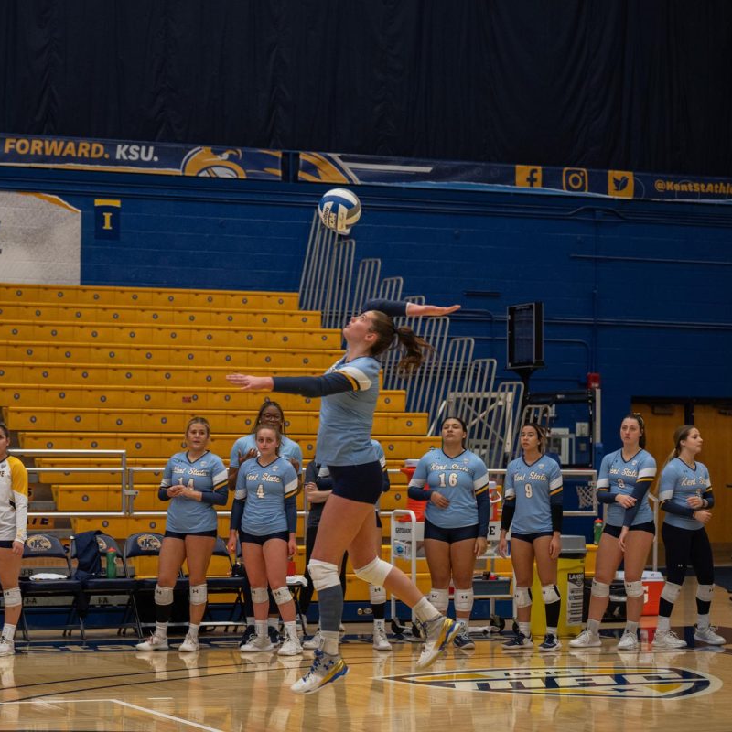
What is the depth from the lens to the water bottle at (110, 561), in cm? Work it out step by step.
Opposite edges: (111, 548), (111, 578)
Real size across the view ≈ 26.9 cm
Size in the image = 578 - 548 = 30 px
Focal length ≈ 1340 px
Distance from the camera = focal length · real size / size in the image = 1340 · 26.9 / 30 = 1201.5 cm
